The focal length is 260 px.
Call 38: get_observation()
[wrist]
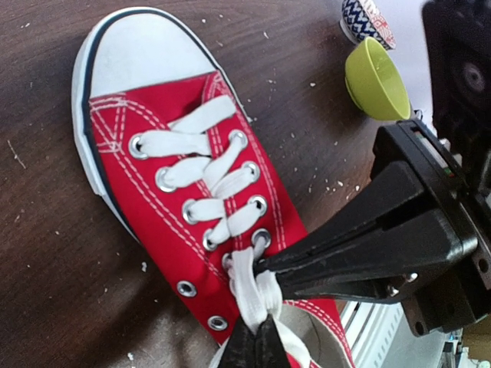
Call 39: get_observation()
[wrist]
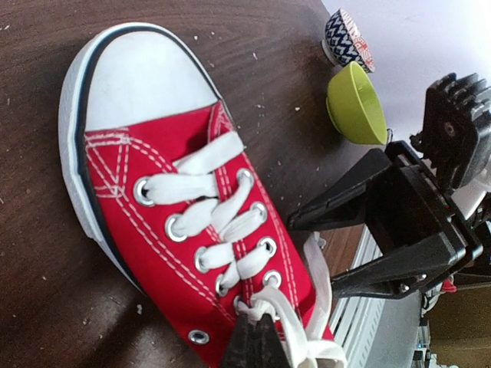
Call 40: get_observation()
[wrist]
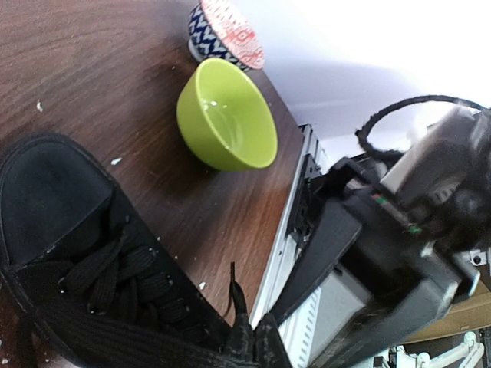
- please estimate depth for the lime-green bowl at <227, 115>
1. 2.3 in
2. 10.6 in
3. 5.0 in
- 2
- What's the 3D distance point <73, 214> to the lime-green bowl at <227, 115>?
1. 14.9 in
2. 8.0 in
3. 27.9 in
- 2
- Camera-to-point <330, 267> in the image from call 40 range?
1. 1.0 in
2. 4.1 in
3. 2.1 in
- 2
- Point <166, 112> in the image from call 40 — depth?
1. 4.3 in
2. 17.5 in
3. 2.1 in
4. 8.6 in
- 4
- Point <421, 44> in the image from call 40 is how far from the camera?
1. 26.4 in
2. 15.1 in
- 2
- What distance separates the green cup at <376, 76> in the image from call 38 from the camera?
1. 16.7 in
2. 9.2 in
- 2
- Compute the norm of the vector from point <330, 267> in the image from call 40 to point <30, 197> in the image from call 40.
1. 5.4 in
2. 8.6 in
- 1
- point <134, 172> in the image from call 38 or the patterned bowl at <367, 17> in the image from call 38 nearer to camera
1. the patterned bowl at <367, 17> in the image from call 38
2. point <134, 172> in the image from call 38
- 2
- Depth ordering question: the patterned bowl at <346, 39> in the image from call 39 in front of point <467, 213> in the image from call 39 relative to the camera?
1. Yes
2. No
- 2
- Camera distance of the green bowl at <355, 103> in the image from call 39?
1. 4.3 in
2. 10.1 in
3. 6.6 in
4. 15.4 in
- 2
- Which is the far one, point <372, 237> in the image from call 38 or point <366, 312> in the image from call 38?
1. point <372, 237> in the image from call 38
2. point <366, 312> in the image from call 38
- 2
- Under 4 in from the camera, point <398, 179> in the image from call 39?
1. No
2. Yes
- 1
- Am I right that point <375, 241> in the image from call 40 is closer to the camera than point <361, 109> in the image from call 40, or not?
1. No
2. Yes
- 2
